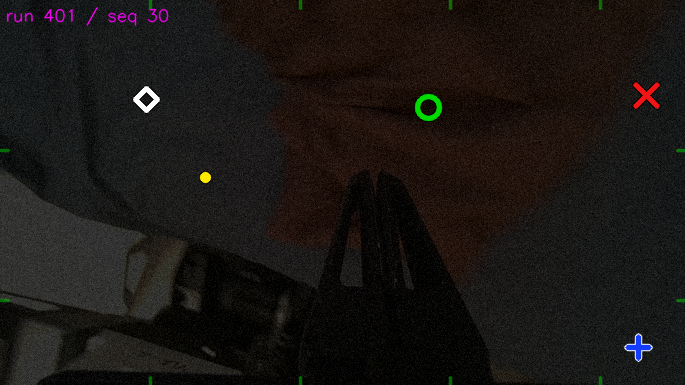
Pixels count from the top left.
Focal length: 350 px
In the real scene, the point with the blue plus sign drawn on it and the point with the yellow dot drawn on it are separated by 14.5 inches, point to point.
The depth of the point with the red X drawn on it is 8.4 inches.
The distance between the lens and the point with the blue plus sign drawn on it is 10.0 inches.
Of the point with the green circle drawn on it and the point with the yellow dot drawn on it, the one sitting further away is the point with the yellow dot drawn on it.
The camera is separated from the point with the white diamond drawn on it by 10.9 inches.
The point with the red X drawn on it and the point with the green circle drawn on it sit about 5.4 inches from each other.
